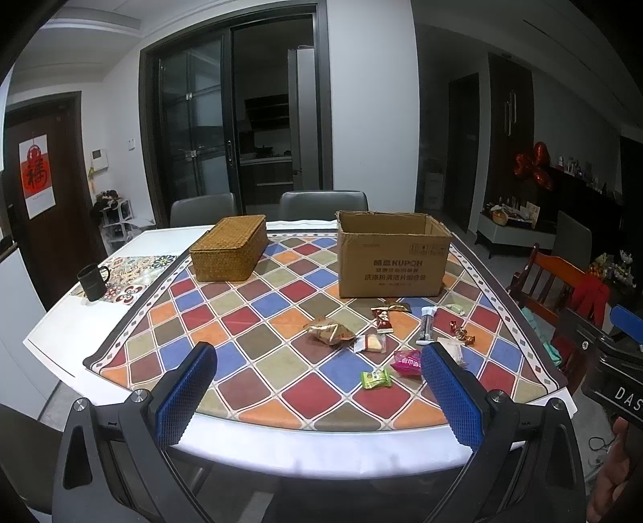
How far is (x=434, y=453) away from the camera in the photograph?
0.763ft

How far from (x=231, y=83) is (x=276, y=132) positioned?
2186 mm

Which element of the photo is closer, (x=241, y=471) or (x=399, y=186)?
(x=241, y=471)

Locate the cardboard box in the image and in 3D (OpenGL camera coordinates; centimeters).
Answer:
[392, 257], at (14.5, 3.2, -47.1)

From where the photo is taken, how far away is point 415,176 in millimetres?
1529

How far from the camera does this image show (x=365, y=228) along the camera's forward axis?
0.592m

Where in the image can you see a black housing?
(615, 396)

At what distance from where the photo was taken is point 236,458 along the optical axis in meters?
0.242

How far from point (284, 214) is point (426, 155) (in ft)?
11.104

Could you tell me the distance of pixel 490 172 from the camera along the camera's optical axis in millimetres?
2028

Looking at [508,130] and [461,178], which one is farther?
[461,178]

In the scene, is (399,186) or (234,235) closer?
(234,235)

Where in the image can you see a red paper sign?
[35, 176]

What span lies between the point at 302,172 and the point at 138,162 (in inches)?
57.06

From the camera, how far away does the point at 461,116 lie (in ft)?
8.026

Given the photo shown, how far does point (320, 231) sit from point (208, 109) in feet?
4.927

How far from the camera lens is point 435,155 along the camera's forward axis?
10.585ft

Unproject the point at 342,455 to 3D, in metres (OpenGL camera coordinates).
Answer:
(0.030, -0.230, -0.250)

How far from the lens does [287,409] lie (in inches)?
12.28

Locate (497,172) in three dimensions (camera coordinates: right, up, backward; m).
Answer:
(1.946, 1.095, -2.000)
